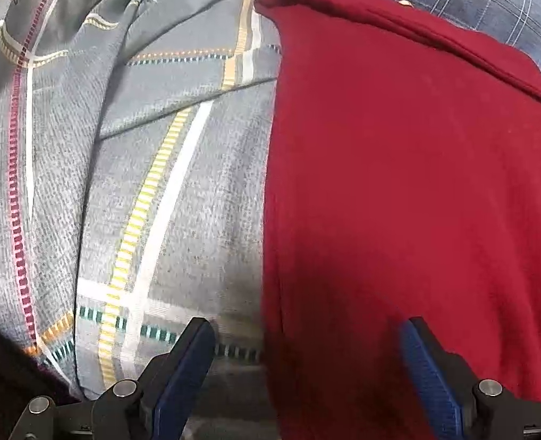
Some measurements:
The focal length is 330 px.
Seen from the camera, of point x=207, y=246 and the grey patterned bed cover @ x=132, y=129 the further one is the grey patterned bed cover @ x=132, y=129.
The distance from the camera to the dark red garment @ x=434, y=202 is 153mm.
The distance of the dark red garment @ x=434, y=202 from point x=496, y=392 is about 110mm.
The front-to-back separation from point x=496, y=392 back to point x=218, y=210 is 96mm.
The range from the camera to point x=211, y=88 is 195mm.
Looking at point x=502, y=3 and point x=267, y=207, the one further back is point x=502, y=3.
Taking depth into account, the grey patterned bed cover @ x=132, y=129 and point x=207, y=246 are 91mm apart.
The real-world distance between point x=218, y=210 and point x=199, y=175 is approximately 24mm.
